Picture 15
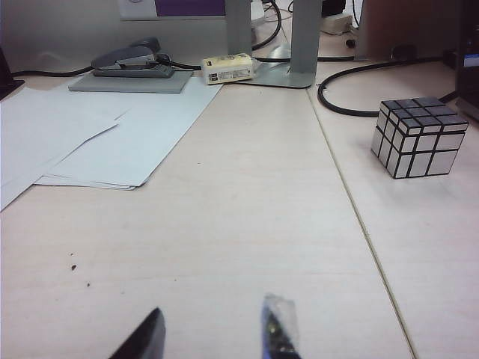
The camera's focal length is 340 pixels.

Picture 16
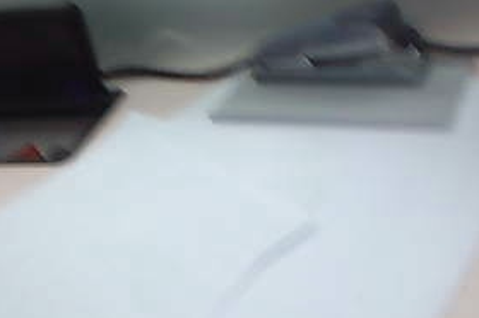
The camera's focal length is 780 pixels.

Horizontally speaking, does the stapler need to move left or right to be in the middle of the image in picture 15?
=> right
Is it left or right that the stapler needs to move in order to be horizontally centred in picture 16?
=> left
